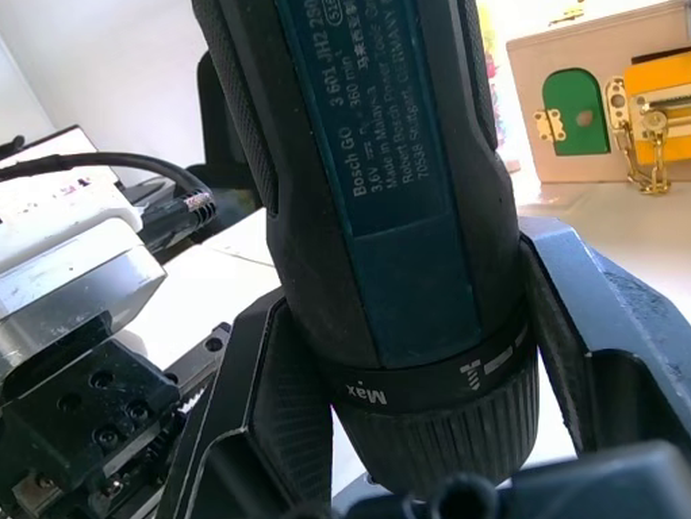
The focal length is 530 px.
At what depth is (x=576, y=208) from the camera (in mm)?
402

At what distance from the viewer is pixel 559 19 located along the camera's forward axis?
1.284 ft

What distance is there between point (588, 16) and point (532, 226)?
0.361 metres

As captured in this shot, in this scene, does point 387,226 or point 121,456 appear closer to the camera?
point 387,226

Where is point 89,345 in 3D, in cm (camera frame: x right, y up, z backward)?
(-6.4, -2.2, -13.5)

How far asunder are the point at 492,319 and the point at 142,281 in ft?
0.295

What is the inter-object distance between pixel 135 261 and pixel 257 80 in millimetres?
83

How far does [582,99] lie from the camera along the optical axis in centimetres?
39.2

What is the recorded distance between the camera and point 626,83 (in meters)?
0.355

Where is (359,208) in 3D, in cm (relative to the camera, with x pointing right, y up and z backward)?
(0.2, 0.6, -6.3)

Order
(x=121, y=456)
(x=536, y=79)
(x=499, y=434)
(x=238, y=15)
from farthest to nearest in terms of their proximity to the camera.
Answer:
(x=536, y=79)
(x=121, y=456)
(x=499, y=434)
(x=238, y=15)

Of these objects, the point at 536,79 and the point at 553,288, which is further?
the point at 536,79

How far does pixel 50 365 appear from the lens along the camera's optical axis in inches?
5.04

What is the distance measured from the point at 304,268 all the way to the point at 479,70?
33 millimetres

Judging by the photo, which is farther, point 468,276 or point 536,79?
point 536,79

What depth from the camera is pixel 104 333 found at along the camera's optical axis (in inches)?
5.41

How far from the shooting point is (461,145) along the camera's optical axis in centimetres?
6.2

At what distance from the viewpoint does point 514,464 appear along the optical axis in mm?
90

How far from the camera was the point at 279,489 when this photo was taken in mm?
65

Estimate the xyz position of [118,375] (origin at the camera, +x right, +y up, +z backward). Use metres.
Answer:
(-0.058, -0.029, -0.136)

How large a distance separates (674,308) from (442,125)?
0.035 meters

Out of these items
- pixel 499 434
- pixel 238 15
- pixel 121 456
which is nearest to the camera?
pixel 238 15
